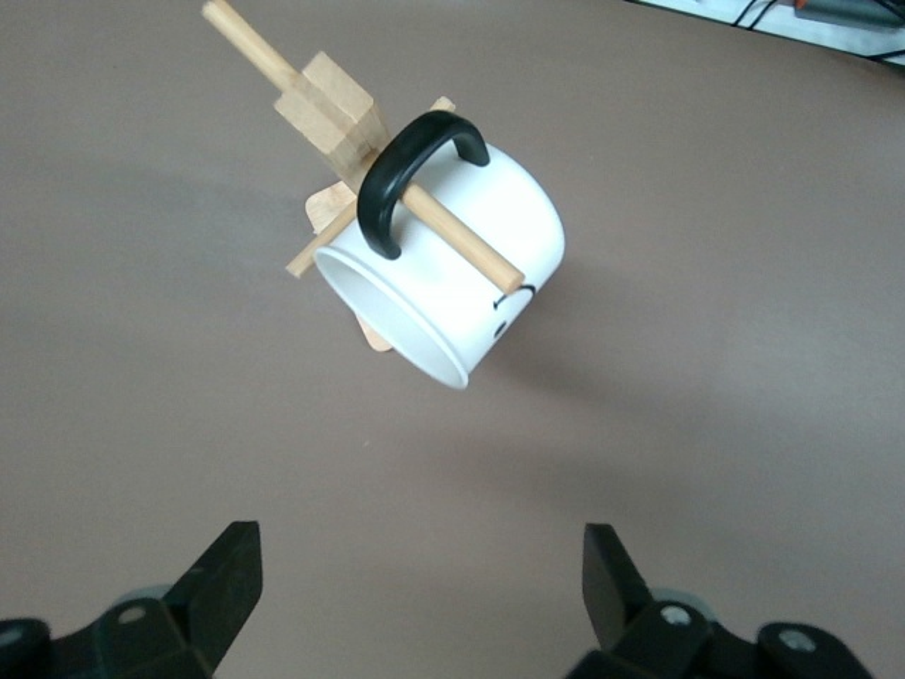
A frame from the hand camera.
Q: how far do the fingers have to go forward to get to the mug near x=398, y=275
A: 0.069 m
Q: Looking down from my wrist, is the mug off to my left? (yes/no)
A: yes
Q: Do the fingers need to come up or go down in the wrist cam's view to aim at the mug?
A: up
